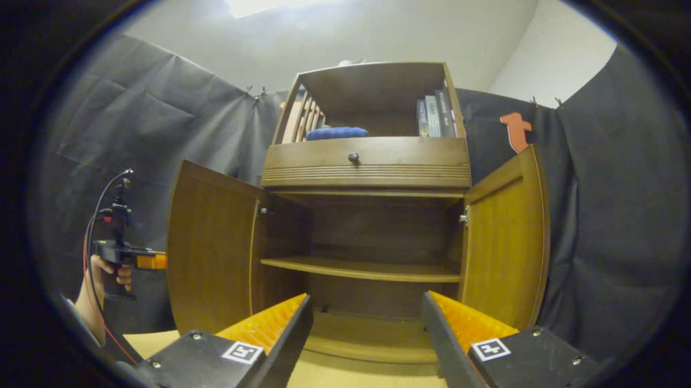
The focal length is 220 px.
Estimate how far from the lens the cabinet located at x=365, y=223 is. Use millimetres. 823
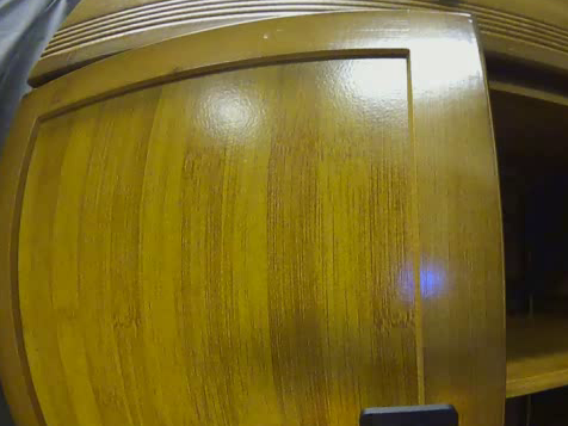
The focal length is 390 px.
Estimate how far from the lens pixel x=300, y=44 is. Use millimetres. 157
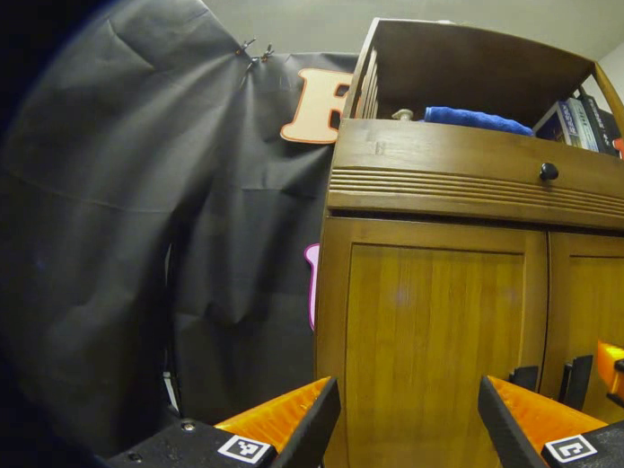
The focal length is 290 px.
Estimate how far from the lens pixel x=373, y=349 is. Use millimetres. 278
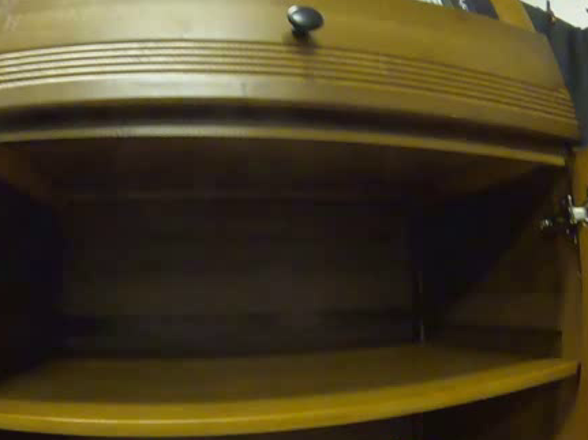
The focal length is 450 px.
Estimate how far from the lens the bare shelf located at x=255, y=393 is. Use millimetres. 311
